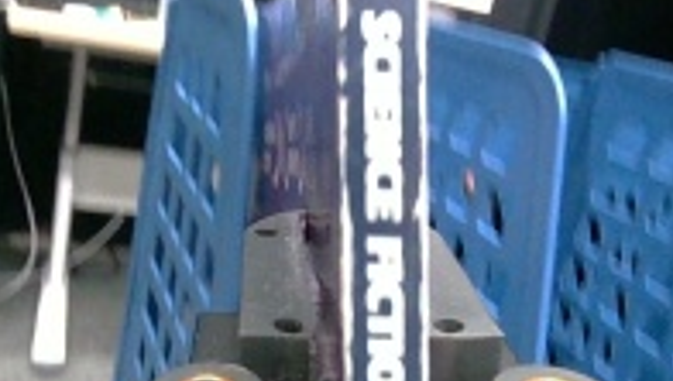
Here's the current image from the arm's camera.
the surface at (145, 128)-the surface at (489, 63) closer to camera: surface at (489, 63)
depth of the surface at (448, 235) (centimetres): 22.9
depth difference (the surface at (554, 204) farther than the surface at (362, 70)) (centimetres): 12.2
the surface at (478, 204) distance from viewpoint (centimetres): 21.6
